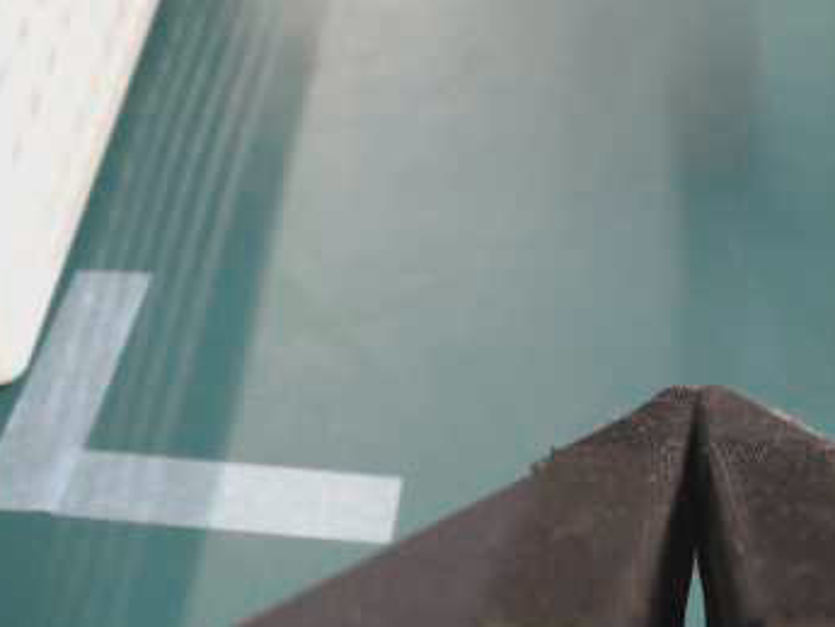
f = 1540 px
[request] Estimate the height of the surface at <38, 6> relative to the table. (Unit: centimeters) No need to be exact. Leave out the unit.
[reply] 6
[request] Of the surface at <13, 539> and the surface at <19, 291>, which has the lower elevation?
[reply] surface at <13, 539>
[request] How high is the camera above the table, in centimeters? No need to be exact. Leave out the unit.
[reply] 26
